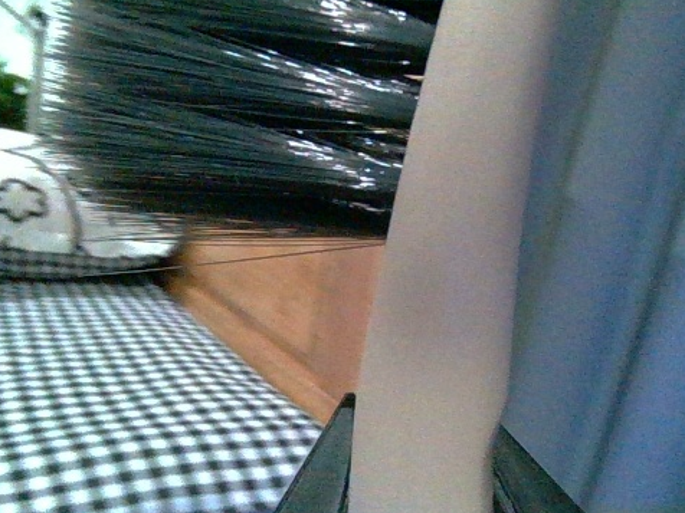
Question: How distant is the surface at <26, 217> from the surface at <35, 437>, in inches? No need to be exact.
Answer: 21 inches

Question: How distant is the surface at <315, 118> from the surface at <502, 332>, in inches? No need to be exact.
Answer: 2 inches

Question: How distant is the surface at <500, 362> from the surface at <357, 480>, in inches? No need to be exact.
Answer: 1 inch

